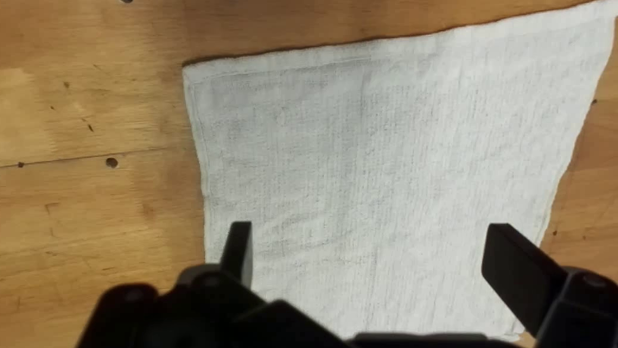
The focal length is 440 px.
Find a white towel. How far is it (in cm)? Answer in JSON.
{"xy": [381, 163], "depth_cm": 40.6}
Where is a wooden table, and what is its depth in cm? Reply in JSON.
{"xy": [13, 294], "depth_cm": 40.1}
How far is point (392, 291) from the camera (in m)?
0.486
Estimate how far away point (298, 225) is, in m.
0.422
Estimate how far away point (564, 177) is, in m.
0.456
